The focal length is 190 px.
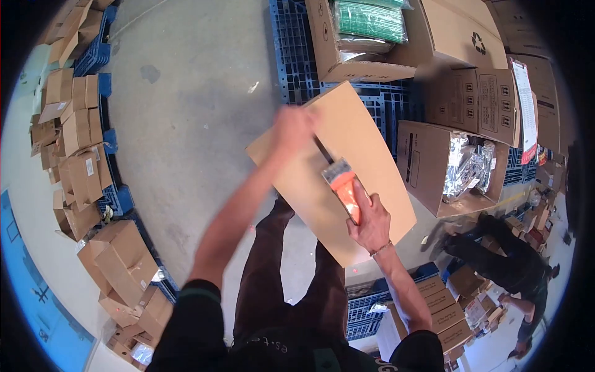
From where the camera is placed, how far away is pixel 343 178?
1.175 feet

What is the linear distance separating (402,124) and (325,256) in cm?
71.5

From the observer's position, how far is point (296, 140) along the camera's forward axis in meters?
0.345

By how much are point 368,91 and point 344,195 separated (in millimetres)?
806

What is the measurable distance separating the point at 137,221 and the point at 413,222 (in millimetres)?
1810

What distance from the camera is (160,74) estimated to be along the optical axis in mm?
832

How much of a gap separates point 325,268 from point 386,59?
36.62 inches

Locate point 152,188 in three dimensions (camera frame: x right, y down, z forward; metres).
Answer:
(-0.975, -0.013, 1.097)

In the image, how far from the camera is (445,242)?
3.588ft

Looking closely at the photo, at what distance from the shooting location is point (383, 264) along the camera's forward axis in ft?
1.135

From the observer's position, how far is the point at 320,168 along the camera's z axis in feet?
1.424

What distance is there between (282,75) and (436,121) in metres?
0.750

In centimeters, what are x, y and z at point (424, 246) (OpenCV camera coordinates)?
(115.1, 48.7, 128.1)

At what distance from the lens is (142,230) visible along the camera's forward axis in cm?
124.3

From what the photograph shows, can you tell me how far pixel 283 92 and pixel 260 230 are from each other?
59.1 cm

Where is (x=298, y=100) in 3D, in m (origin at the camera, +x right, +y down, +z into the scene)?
(0.035, -0.389, 0.765)

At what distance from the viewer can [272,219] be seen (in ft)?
2.698

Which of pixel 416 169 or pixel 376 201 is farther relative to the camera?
pixel 416 169

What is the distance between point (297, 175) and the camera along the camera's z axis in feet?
1.503
